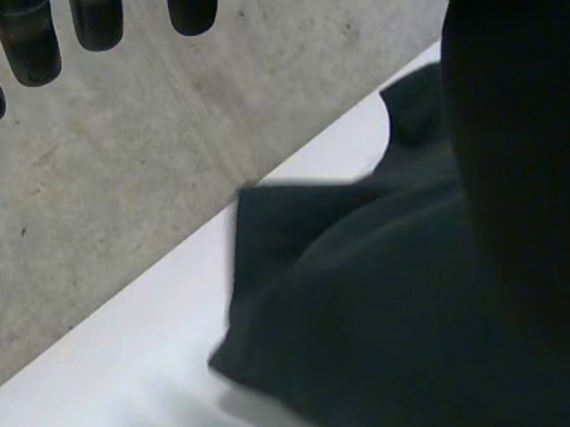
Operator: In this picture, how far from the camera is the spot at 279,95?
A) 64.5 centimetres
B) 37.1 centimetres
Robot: A)
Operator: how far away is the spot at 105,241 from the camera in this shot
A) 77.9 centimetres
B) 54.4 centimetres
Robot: B)
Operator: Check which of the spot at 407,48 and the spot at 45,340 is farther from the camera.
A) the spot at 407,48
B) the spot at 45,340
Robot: A)
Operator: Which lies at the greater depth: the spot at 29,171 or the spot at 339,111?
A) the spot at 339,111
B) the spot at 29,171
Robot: A)
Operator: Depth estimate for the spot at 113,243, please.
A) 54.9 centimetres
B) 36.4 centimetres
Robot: A)
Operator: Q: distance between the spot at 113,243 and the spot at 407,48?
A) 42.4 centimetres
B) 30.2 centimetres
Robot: A)
